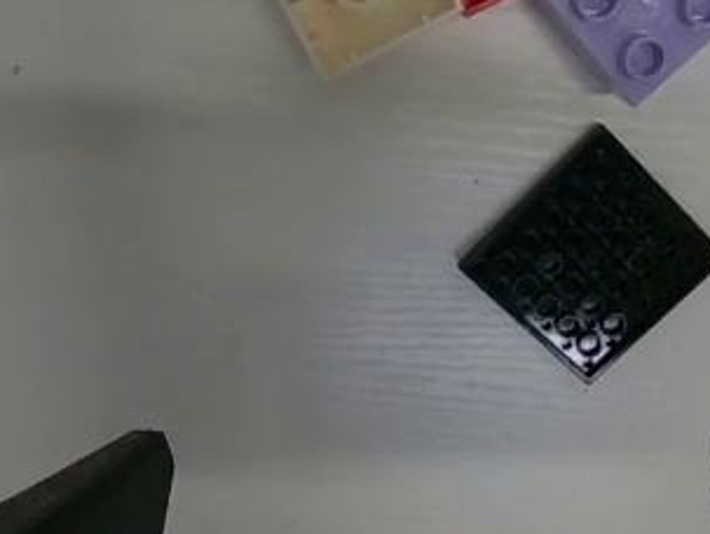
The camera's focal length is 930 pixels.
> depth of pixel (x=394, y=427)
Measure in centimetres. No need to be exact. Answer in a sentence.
Measured from the camera, pixel (x=394, y=427) is 24 centimetres away.
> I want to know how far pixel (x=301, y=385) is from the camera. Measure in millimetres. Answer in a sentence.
Measured from the camera, pixel (x=301, y=385) is 234 millimetres away.
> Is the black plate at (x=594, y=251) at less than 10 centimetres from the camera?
no
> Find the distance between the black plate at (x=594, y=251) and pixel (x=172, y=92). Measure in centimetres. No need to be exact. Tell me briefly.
Straight-line distance, the black plate at (x=594, y=251) to pixel (x=172, y=92): 10 centimetres.
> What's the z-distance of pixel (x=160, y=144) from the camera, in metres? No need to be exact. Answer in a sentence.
Looking through the camera, pixel (x=160, y=144) is about 0.21 metres away.
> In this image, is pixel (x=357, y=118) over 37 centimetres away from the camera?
no
